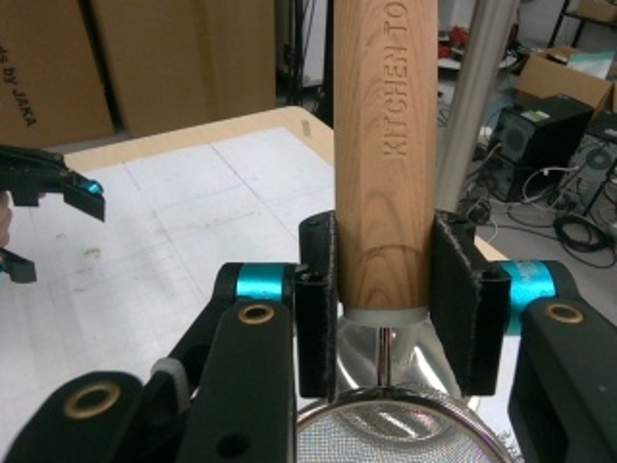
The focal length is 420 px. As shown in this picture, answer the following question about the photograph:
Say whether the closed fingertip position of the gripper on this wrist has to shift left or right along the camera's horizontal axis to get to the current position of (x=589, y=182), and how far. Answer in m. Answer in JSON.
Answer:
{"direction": "right", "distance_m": 1.053}

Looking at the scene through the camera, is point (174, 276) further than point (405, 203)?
Yes

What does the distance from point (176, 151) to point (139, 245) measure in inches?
8.44

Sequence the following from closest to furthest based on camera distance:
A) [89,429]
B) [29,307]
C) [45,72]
[89,429]
[29,307]
[45,72]

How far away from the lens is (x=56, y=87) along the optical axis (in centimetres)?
173.7

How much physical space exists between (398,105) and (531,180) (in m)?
1.767

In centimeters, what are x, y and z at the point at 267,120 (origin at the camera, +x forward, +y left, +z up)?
(78.5, 7.5, 20.6)

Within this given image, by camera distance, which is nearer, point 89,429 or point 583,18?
point 89,429

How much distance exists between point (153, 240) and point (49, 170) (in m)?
0.152

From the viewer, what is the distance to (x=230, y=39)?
189.2 cm

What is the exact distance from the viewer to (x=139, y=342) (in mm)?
393

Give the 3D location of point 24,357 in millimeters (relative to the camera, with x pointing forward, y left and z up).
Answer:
(381, 247, -110)

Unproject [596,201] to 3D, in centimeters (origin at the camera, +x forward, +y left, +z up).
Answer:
(169.4, -123.2, 12.8)

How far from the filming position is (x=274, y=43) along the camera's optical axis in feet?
7.180

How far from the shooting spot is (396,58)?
93 mm

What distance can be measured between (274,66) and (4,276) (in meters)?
1.856

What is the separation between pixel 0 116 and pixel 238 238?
169.3 cm

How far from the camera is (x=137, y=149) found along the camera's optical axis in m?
0.682

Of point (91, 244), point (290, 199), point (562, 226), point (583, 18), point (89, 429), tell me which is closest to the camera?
point (89, 429)

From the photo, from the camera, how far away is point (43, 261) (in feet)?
1.545

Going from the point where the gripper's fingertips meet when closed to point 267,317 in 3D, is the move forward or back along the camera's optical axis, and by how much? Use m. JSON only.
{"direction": "back", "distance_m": 0.042}

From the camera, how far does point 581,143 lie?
4.857 ft

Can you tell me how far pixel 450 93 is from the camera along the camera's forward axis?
8.352 feet

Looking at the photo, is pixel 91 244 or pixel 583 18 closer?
pixel 91 244

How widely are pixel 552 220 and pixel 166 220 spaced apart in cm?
156.1

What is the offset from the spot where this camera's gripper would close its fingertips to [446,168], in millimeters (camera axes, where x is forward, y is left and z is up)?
(129, -64, 45)

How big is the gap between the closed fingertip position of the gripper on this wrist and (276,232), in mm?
405
